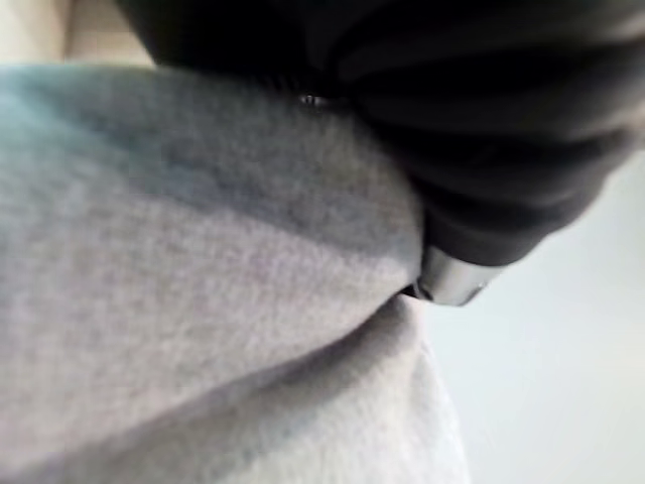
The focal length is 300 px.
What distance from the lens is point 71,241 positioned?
53 millimetres

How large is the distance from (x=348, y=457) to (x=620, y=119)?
0.270ft

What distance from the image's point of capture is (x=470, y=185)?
5.6cm

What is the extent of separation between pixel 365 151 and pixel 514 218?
33mm

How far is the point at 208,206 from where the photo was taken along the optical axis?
0.198ft

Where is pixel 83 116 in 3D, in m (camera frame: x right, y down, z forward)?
(-0.047, -0.026, 0.057)

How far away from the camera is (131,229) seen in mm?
56

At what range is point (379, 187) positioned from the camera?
6.9cm

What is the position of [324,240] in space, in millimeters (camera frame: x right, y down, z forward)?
(-2, -3, 67)

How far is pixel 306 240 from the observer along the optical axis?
66mm

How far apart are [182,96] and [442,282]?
0.241ft

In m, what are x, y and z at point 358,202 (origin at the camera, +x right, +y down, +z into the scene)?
(0.006, -0.011, 0.069)

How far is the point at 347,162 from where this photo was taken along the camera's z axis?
68 millimetres

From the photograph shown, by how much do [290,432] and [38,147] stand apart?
2.92 inches

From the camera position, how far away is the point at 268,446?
0.066 metres

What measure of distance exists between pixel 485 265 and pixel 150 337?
7.2 centimetres

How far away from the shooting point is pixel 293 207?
66 millimetres
